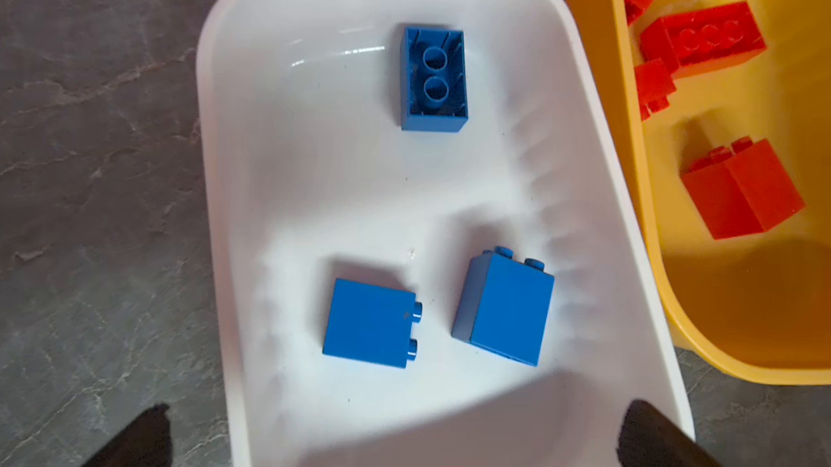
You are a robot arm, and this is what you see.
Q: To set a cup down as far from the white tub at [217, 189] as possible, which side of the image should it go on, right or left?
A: right
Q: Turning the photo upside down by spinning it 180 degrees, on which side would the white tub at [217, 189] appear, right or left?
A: right
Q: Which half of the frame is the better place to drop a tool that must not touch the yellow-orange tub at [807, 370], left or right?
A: left
